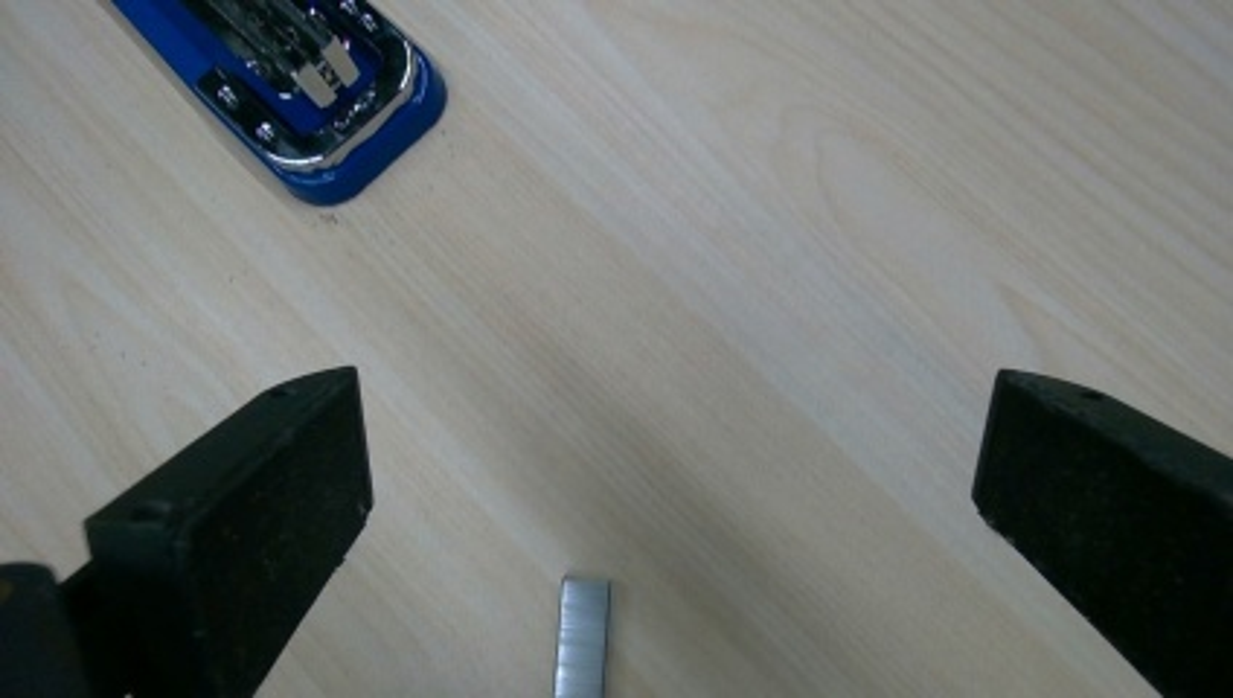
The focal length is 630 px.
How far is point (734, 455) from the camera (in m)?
0.17
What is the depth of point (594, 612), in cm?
16.1
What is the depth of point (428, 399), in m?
0.18
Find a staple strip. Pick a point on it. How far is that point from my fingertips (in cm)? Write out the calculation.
Where the fingertips would meet: pixel (665, 385), depth ≈ 11.2 cm
Staple strip: pixel (583, 638), depth ≈ 15.9 cm
Ahead = object depth - fingertip depth = 15.9 - 11.2 = 4.7 cm
Right of the fingertips ≈ -1.7 cm
Down from the fingertips ≈ 6.7 cm
Distance = √(ahead² + right² + down²) = √(4.7² + (-1.7)² + 6.7²) = 8.4 cm
